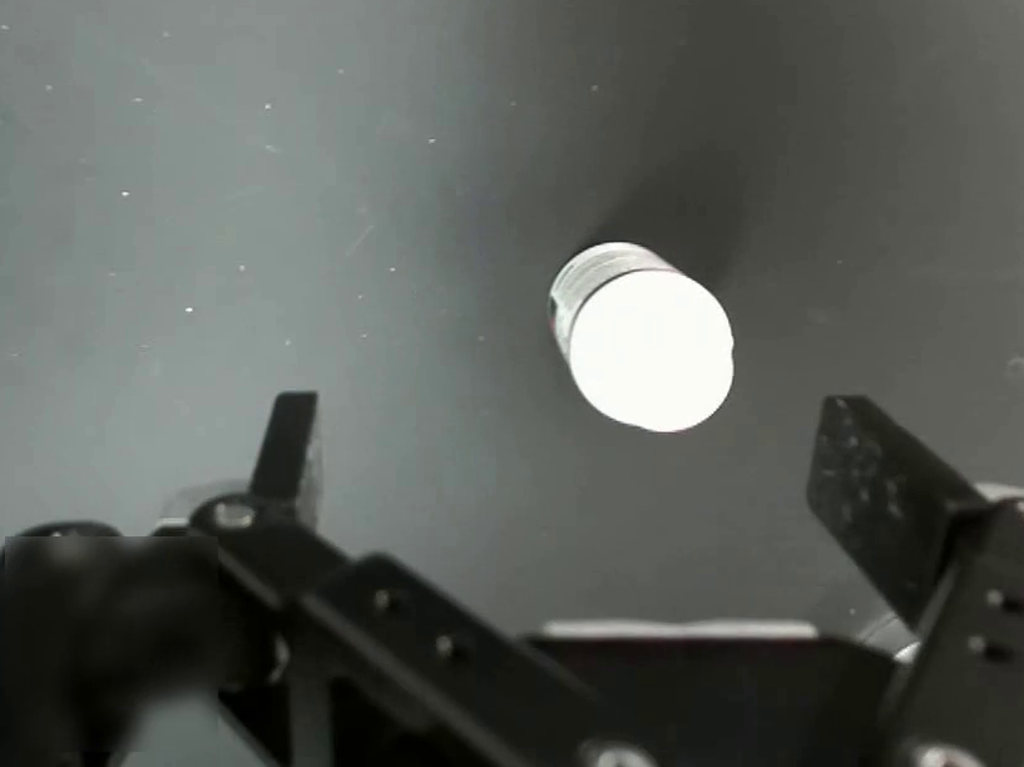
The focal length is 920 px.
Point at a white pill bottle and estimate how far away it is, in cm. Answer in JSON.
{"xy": [646, 344], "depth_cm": 31.7}
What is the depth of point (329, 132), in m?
0.38
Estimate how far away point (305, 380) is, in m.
0.41
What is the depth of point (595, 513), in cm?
42.4
